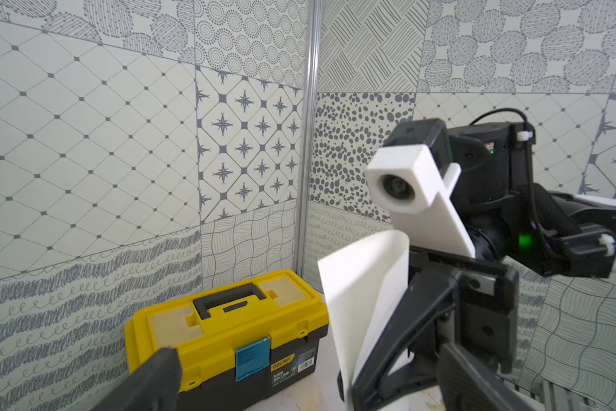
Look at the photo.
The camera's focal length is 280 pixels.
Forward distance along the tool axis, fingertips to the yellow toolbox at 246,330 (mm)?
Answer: 274mm.
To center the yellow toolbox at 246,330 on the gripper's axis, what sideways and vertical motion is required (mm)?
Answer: Left 107mm / down 310mm.
